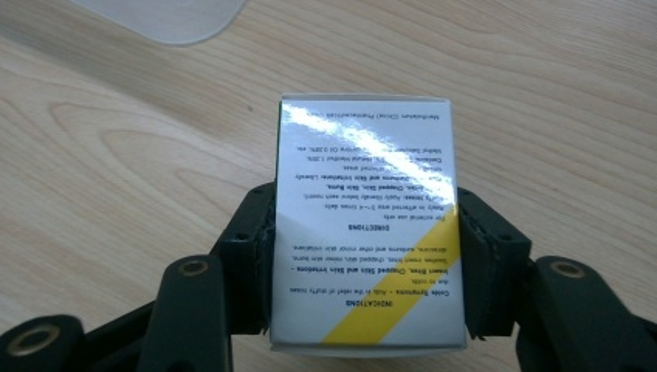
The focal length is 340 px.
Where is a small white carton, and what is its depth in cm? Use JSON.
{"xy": [368, 292], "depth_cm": 8.0}
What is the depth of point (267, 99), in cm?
15.3
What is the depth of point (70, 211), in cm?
13.7
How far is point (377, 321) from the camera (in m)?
0.078
